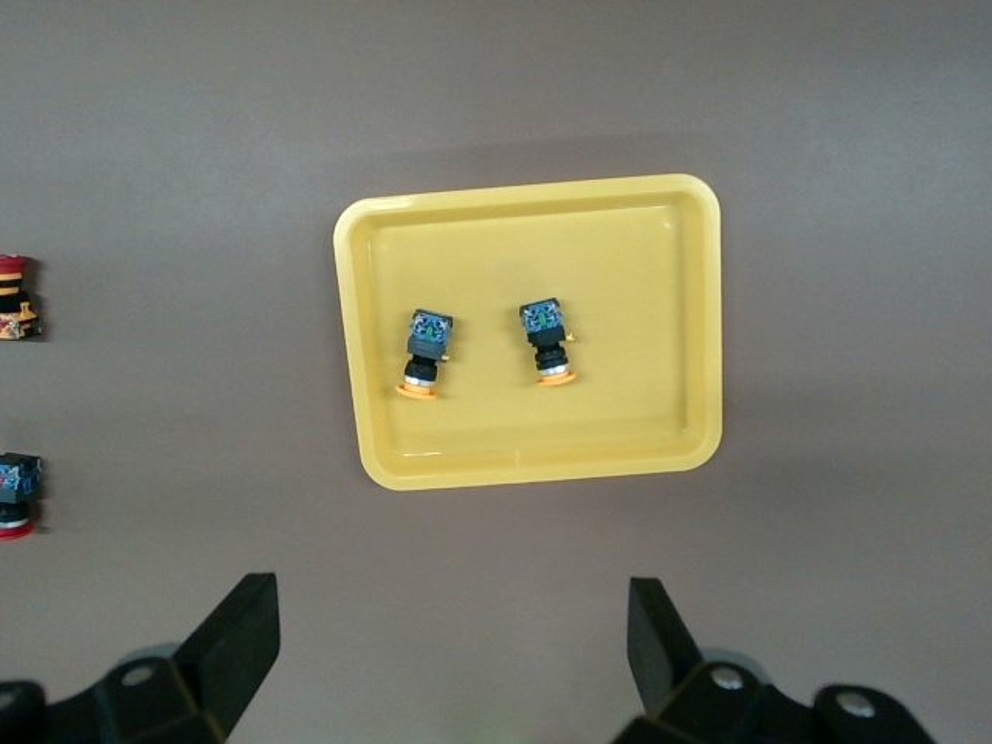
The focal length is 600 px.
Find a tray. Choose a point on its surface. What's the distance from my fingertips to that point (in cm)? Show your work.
Where the fingertips would meet: at (460, 592), depth ≈ 16.4 cm
Tray: at (625, 248), depth ≈ 54.4 cm
Ahead = object depth - fingertip depth = 54.4 - 16.4 = 38.0 cm
Right of the fingertips ≈ 12.5 cm
Down from the fingertips ≈ -17.4 cm
Straight-line distance = sqrt(ahead^2 + right^2 + down^2) = sqrt(38.0^2 + 12.5^2 + (-17.4)^2) = 43.6 cm
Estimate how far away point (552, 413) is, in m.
0.574
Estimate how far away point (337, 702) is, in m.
0.635
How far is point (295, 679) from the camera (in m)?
0.631
